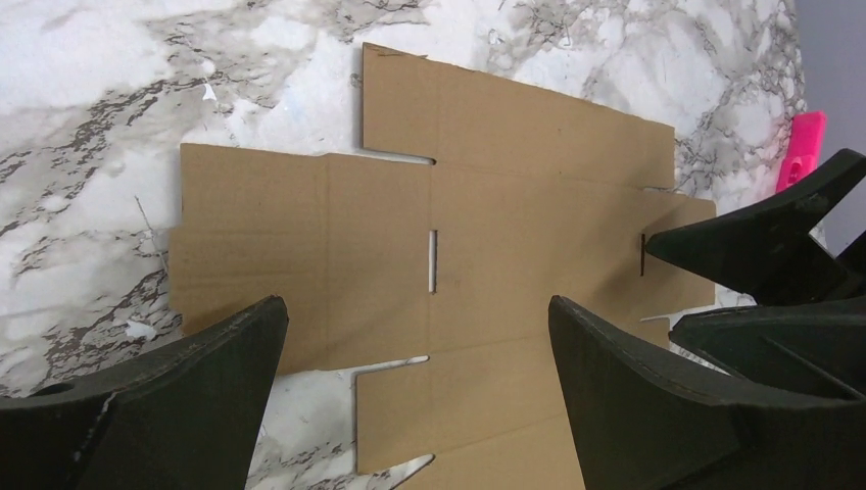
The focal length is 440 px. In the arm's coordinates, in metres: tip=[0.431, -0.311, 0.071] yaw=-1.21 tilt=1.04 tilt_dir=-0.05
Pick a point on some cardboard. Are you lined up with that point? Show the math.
Cardboard: pixel (307, 229)
Where the gripper would land if lowered vertically: (354, 298)
Error right in the image ≈ -0.021 m
Error up in the image ≈ 0.028 m
Image right, in the arm's axes = (cos(yaw), sin(yaw)) = (cos(-1.21), sin(-1.21)) = (0.353, -0.936)
Image up, in the arm's axes = (-sin(yaw), cos(yaw)) = (0.936, 0.353)
Move = error right * image right + error up * image up = -0.021 * (0.353, -0.936) + 0.028 * (0.936, 0.353) = (0.019, 0.030) m
Target = tip + move = (0.431, -0.311) + (0.019, 0.030) = (0.450, -0.281) m
Distance to move = sqrt(0.019^2 + 0.030^2) = 0.036 m
Lined up (within 0.02 m)? 0.036 >= 0.02, so no
